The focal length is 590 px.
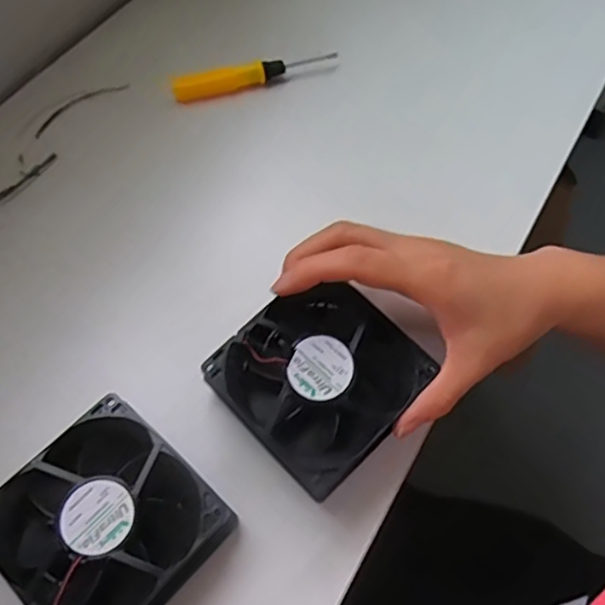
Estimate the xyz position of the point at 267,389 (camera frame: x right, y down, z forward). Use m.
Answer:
(-0.019, 0.048, 0.330)

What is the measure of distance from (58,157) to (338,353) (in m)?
0.268

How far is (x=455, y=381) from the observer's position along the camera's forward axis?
0.306 m

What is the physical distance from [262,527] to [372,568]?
0.244 m

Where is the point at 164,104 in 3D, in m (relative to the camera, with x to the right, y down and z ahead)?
(-0.107, -0.154, 0.463)

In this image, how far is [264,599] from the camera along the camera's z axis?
304 mm

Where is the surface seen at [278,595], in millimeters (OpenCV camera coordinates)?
(-12, 149, 304)

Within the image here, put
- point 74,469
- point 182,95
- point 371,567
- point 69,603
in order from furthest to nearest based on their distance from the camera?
1. point 371,567
2. point 182,95
3. point 74,469
4. point 69,603

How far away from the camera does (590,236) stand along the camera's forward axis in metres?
1.528

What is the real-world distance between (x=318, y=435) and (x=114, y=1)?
555 millimetres

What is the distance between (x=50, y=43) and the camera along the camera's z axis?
2.178ft

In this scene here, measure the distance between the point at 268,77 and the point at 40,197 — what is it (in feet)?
0.650

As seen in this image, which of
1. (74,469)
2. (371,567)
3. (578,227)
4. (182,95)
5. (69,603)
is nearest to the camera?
(69,603)

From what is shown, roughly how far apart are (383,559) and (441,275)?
32.8 cm

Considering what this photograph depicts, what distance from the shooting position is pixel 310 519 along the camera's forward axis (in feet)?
1.042

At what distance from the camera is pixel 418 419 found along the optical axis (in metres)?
0.305

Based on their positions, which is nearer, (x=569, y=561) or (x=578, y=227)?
(x=569, y=561)

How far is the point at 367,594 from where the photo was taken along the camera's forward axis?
0.498 meters

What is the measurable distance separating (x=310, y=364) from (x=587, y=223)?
4.782 feet

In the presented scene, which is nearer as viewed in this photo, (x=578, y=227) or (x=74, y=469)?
(x=74, y=469)

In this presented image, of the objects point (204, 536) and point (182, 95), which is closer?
point (204, 536)

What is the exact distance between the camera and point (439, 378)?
307 mm

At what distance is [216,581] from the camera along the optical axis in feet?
1.010
